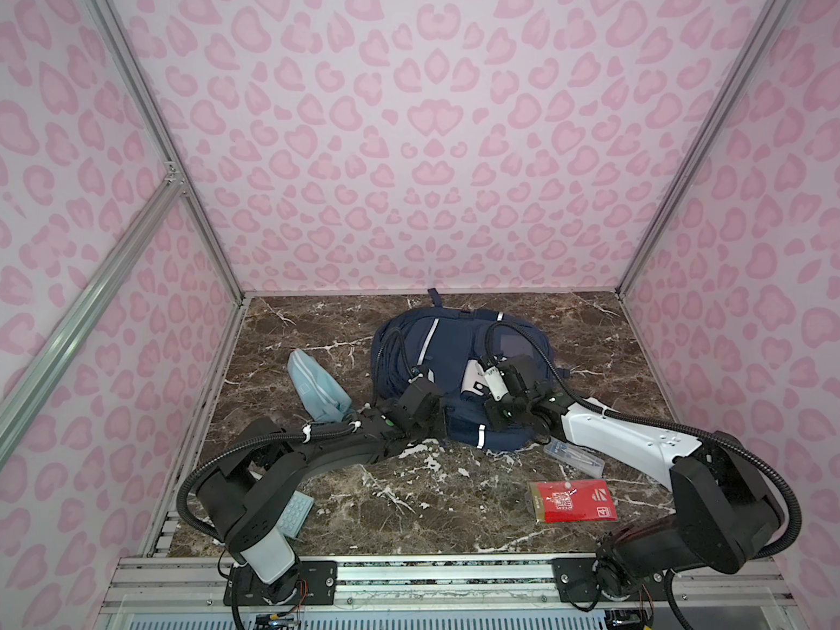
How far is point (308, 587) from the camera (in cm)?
74.0
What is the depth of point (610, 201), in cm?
104.0
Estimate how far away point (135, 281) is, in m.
0.84
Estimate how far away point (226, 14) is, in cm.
74.8
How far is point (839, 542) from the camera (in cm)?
65.8
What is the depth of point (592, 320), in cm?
116.6
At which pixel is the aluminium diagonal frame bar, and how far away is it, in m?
(171, 184), 0.913 m
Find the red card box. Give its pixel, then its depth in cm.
(554, 502), 83.5 cm
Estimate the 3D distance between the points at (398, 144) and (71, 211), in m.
0.64
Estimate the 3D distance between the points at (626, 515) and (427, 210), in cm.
82.9
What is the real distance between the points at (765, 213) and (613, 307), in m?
0.45
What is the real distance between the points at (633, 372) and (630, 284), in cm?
31.2
